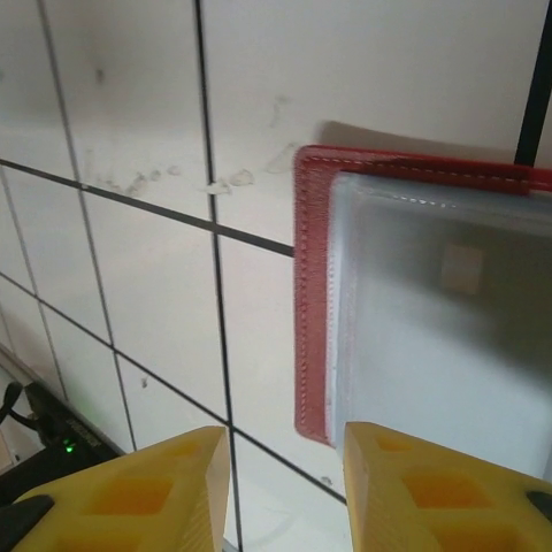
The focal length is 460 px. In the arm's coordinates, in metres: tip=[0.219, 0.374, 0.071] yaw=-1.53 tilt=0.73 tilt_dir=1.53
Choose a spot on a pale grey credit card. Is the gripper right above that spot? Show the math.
Pale grey credit card: pixel (460, 346)
Going straight down, the gripper lands at: (393, 357)
Gap right in the picture ≈ 0.016 m
Gap up in the picture ≈ 0.009 m
Picture right, in the arm's axes = (cos(yaw), sin(yaw)) = (cos(-1.53), sin(-1.53)) = (0.041, -0.999)
Picture up, in the arm's axes = (-sin(yaw), cos(yaw)) = (0.999, 0.041)
Move = gap right * picture right + gap up * picture up = 0.016 * (0.041, -0.999) + 0.009 * (0.999, 0.041) = (0.010, -0.016) m
Goal = tip + move = (0.219, 0.374) + (0.010, -0.016) = (0.229, 0.358) m
Distance to move = sqrt(0.010^2 + (-0.016)^2) = 0.019 m
Lined up (within 0.02 m)? 0.019 < 0.02, so yes
